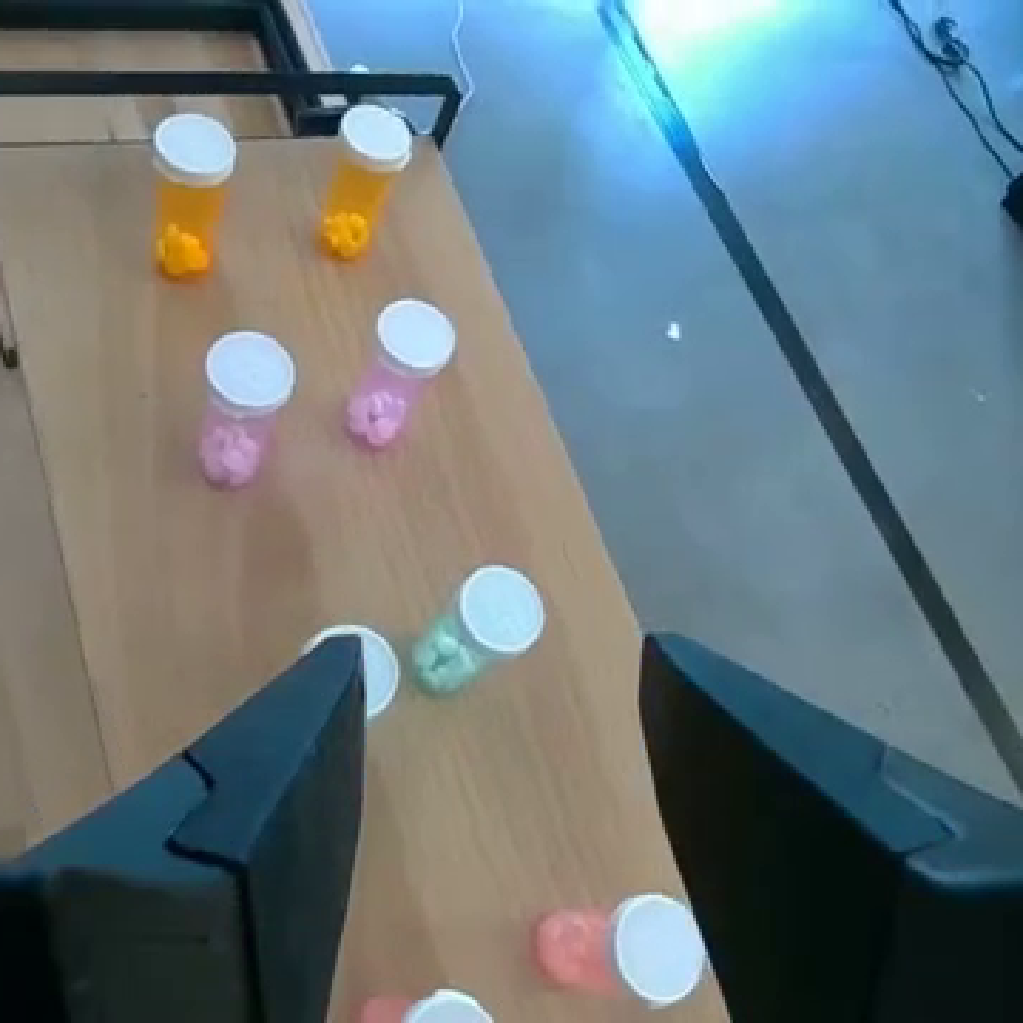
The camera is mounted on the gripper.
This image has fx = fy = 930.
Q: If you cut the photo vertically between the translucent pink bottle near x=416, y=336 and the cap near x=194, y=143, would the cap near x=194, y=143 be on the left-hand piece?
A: yes
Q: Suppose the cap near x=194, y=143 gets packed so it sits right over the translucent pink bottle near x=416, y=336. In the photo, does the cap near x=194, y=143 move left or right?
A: right
